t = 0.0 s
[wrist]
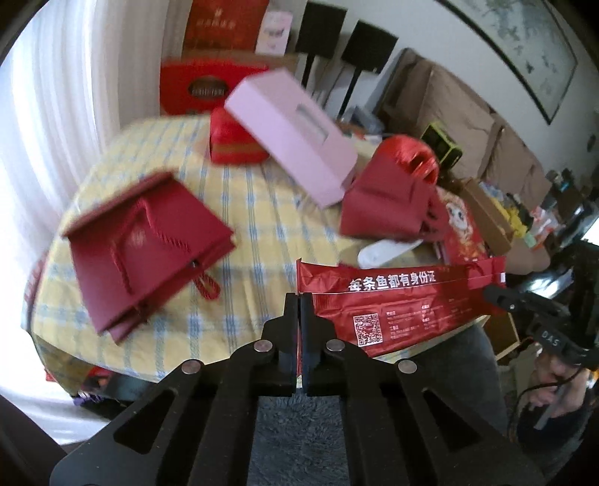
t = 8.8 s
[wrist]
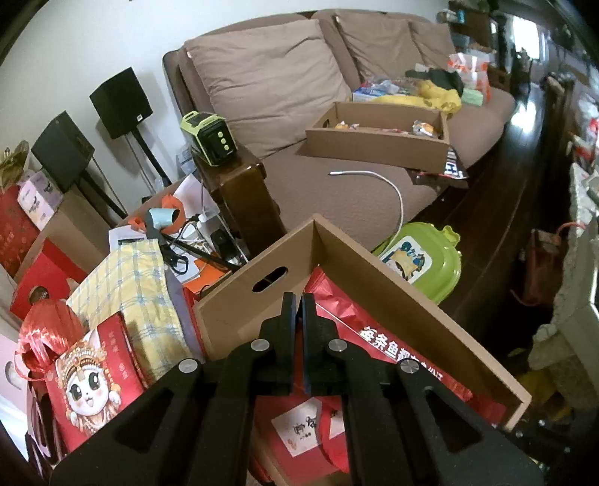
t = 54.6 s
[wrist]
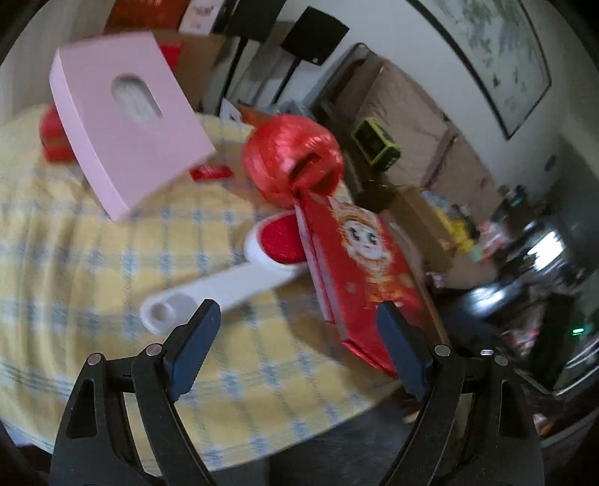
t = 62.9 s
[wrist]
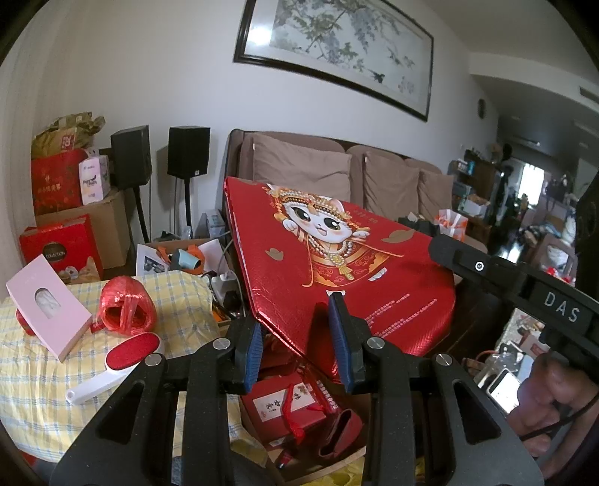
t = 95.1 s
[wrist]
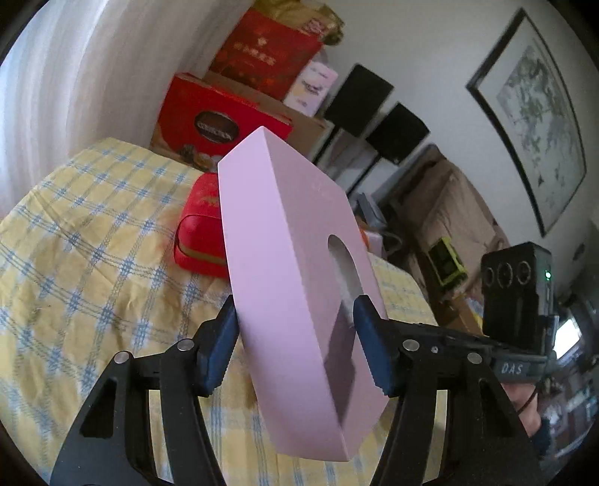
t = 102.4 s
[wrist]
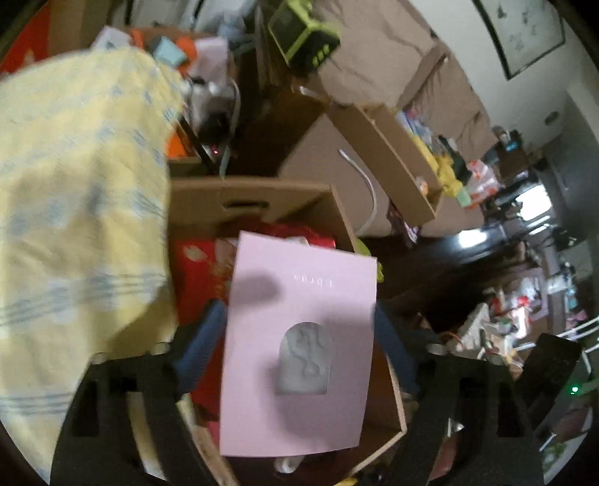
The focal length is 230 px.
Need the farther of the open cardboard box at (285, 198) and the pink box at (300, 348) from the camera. open cardboard box
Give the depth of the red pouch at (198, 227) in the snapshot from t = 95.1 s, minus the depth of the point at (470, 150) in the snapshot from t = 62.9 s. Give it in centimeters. -202
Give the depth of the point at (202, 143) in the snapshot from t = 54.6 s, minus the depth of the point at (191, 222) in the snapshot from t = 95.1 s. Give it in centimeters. 5
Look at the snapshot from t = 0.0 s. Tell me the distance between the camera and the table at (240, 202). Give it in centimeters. 25
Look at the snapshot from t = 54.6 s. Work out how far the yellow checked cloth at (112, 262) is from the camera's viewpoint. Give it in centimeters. 13
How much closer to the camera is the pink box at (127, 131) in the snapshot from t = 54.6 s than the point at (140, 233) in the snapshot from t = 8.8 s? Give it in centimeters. 46
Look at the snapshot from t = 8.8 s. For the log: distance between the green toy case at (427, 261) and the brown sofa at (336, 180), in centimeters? 28
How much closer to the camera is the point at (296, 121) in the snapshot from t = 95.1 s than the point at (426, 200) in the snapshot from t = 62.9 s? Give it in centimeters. 97
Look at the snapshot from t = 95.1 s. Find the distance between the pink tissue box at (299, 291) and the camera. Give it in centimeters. 9
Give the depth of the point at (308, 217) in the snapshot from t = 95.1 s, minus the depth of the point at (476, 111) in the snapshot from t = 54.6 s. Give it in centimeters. -95
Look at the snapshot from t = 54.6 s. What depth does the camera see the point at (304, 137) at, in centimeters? 19
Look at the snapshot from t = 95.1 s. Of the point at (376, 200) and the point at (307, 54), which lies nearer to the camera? point at (307, 54)
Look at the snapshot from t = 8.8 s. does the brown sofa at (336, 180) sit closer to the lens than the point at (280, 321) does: No
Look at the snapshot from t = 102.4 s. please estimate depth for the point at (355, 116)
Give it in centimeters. 52
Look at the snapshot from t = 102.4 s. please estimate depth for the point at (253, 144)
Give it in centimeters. 33
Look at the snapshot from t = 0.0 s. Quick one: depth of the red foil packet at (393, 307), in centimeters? 15
